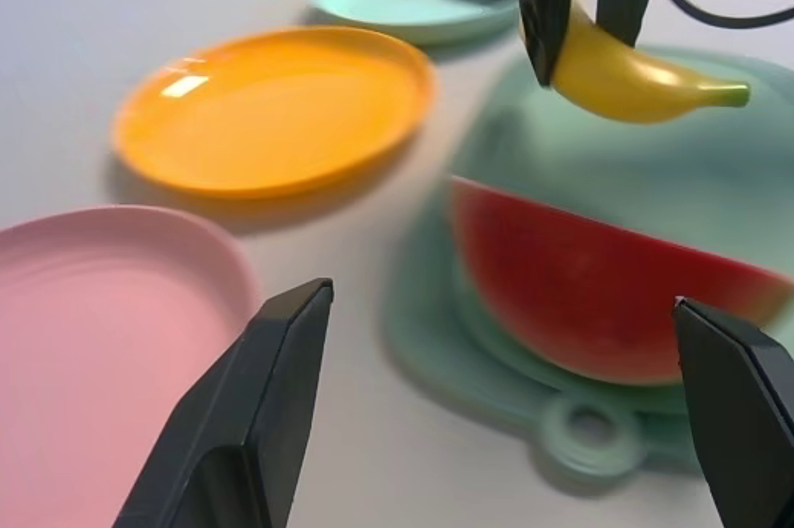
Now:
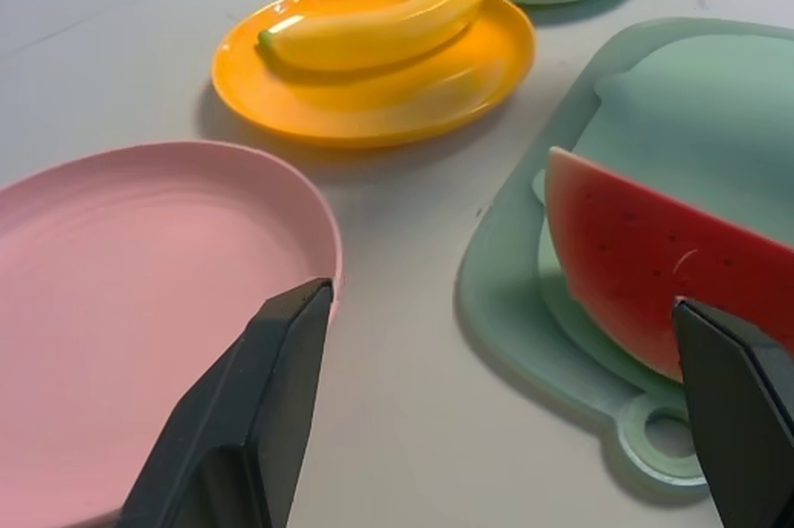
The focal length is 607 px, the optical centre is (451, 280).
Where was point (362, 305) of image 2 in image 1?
hidden
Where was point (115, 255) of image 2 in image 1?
[33, 329]
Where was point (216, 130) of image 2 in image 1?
[126, 194]
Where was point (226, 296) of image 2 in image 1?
[152, 356]
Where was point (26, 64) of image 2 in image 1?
out of view
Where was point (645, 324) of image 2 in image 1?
[551, 328]
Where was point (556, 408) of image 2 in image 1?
[483, 418]
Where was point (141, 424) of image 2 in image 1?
[74, 495]
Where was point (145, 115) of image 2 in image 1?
[54, 186]
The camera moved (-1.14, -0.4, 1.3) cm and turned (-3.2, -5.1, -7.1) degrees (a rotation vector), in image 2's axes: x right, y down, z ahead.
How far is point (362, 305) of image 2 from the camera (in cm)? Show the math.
Match in image 1: hidden, so can't triangulate
Depth by eye ≈ 26.7 cm
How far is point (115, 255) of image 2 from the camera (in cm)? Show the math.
Match in image 1: (33, 329)
Lens distortion: small
With the camera's turn undone = (33, 329) rotated by (3.2, 5.1, 7.1) degrees = (108, 247)
Shift in y = 247 − 255 = -8 px, too small to triangulate
Depth by eye ≈ 28.8 cm
